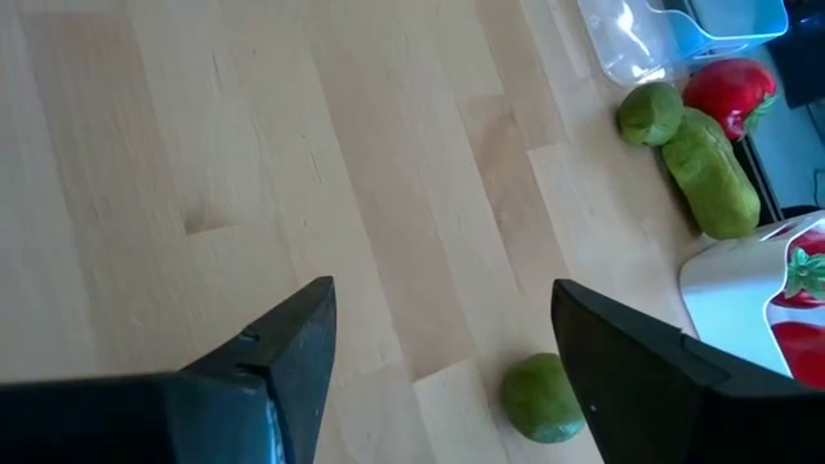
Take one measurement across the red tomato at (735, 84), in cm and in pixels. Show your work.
Real size ≈ 5.6 cm
Edges: (712, 116), (754, 61)
Apparent size = √((754 - 712)² + (116 - 61)²) = 69 px
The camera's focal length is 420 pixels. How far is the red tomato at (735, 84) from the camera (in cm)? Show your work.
Distance from the camera = focal length · real size / apparent size = 420 · 5.6 / 69 = 34.1 cm
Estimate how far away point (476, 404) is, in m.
0.265
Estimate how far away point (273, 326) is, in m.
0.074
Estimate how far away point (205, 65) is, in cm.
24.6
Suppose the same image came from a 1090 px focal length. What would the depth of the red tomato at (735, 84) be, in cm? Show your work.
Distance from the camera = focal length · real size / apparent size = 1090 · 5.6 / 69 = 88.5 cm
